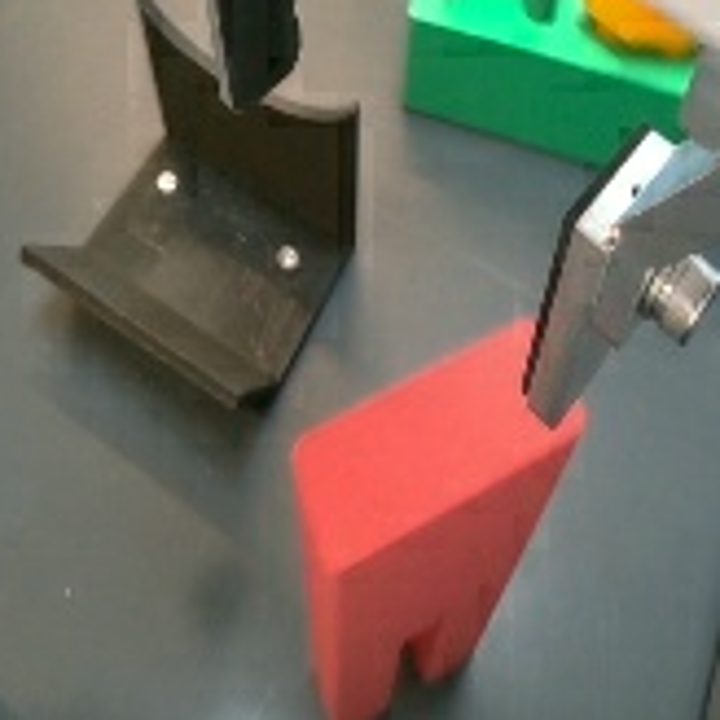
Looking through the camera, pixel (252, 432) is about 319mm away.
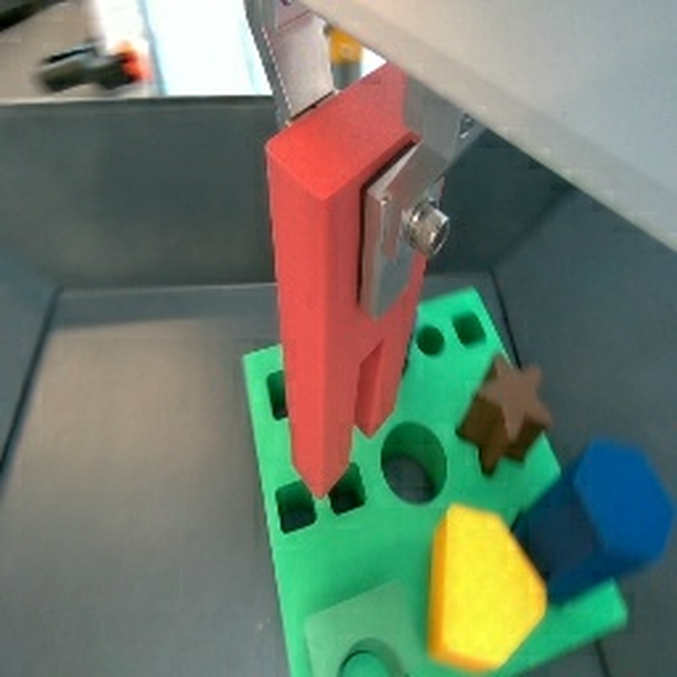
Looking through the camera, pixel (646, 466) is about 222mm away.
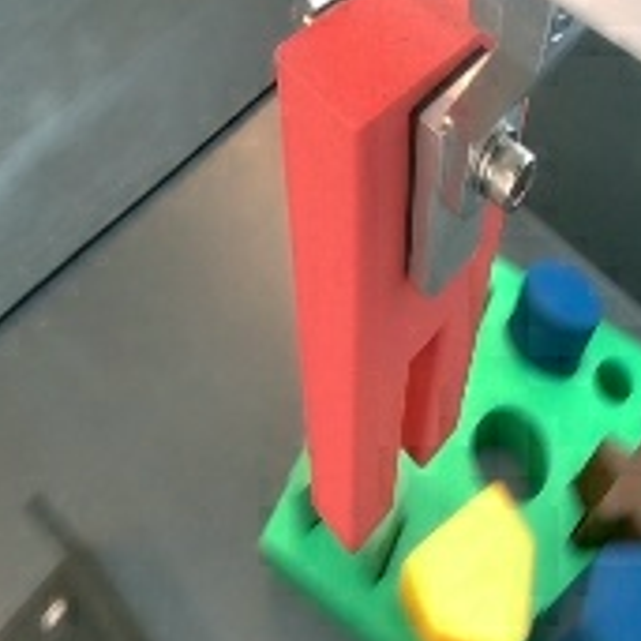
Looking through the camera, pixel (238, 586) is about 406mm away.
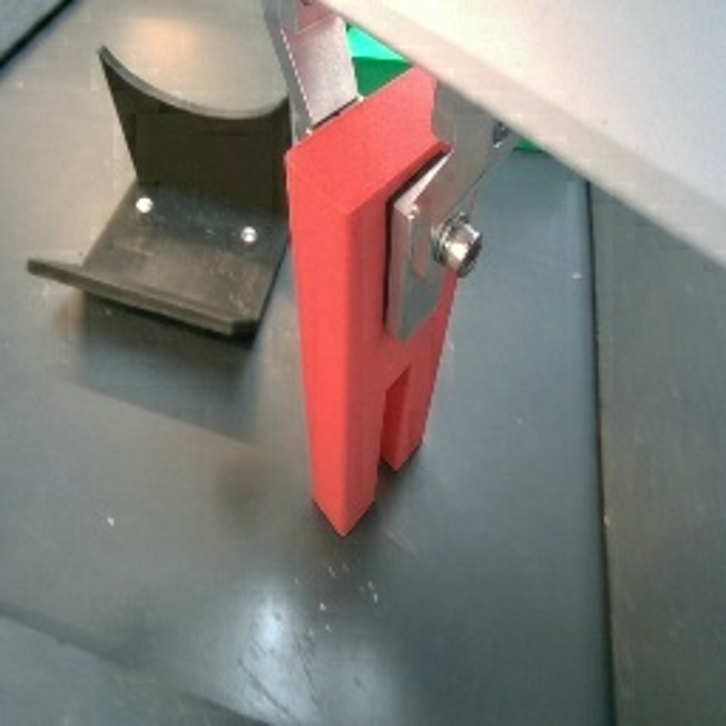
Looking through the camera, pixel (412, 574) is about 217mm away.
